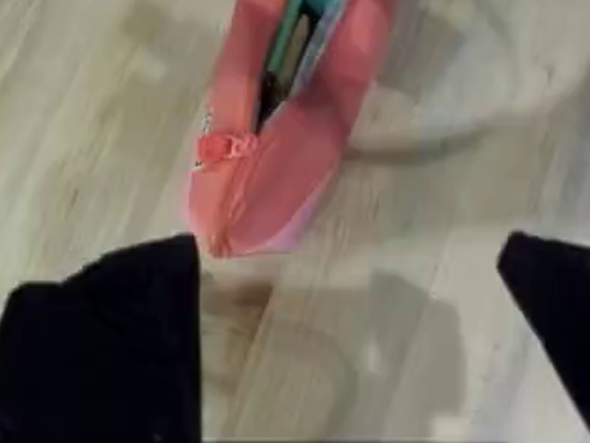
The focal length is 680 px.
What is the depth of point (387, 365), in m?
0.420
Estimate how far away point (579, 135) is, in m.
0.438
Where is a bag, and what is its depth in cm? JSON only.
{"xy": [269, 152], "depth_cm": 36.3}
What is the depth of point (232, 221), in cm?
38.1
